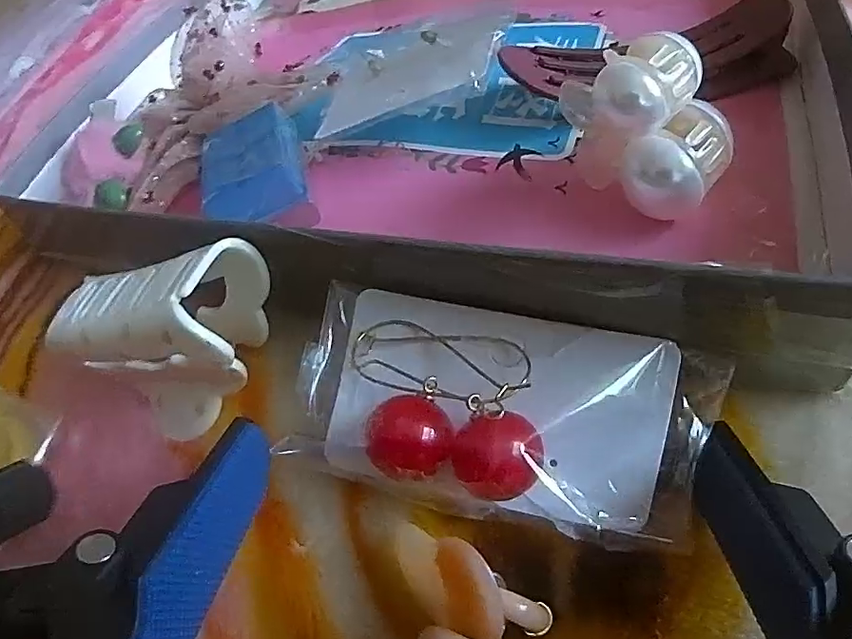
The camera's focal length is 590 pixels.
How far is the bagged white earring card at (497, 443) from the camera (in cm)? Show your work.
True span ≈ 4.1 cm
Endpoints: (483, 517), (524, 316)
Span in the image = √((524 − 483)² + (517 − 316)²) = 205 px
Depth = focal length × true span / span in the image = 590 × 4.1 / 205 = 11.8 cm
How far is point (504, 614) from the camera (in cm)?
8.9
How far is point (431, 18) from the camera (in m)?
0.251
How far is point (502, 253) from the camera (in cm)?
10.4
